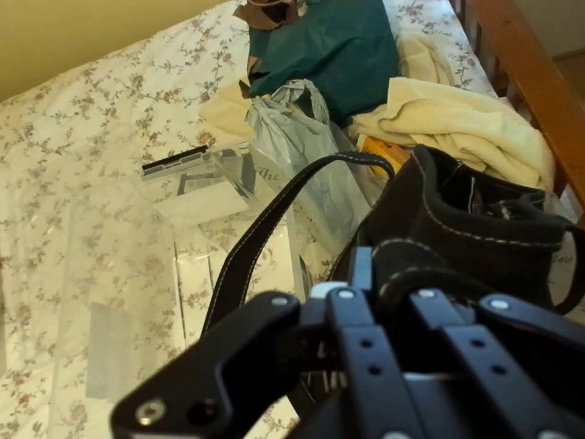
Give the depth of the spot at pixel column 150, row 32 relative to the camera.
1341 millimetres
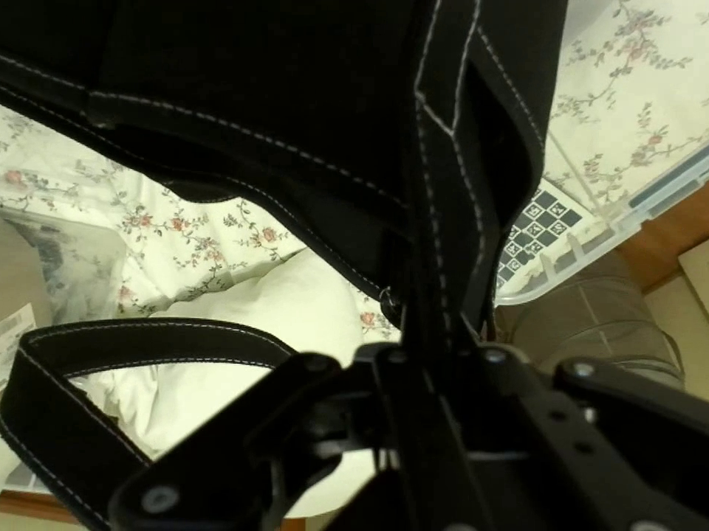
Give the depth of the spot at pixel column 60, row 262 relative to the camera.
733 millimetres
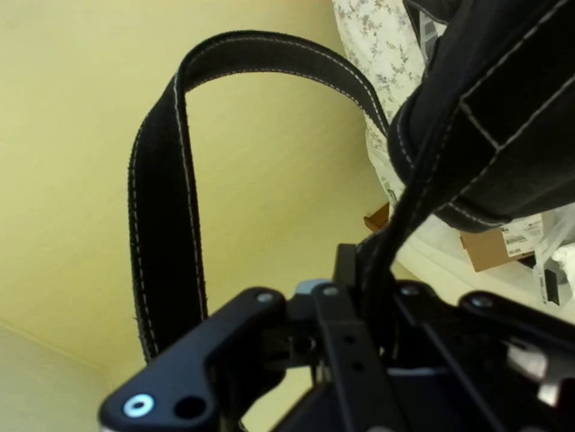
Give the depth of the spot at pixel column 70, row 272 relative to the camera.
1618 millimetres
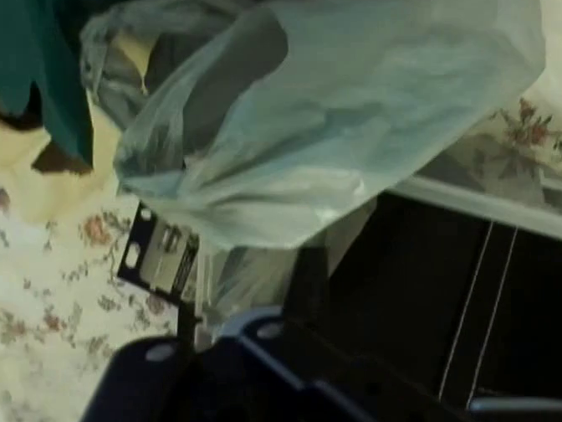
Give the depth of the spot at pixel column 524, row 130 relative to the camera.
524 millimetres
